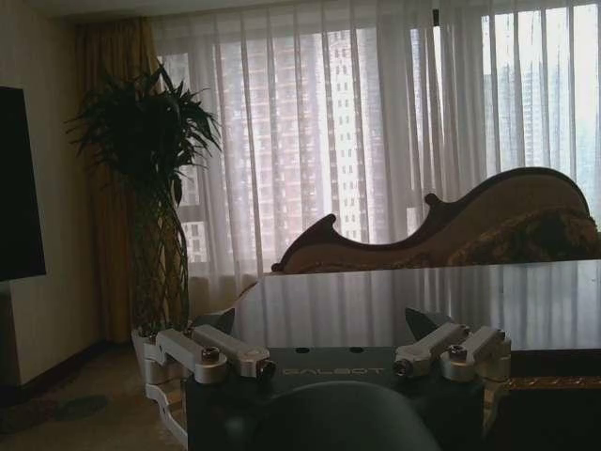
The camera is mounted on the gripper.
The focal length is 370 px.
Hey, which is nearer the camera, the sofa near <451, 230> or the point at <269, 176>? sofa near <451, 230>
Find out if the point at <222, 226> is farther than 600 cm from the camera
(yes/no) no
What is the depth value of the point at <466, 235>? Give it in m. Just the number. 1.931
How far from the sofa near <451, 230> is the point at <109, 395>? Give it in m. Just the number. 2.064
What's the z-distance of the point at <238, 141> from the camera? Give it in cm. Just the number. 264.4
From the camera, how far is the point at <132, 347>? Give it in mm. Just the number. 2674
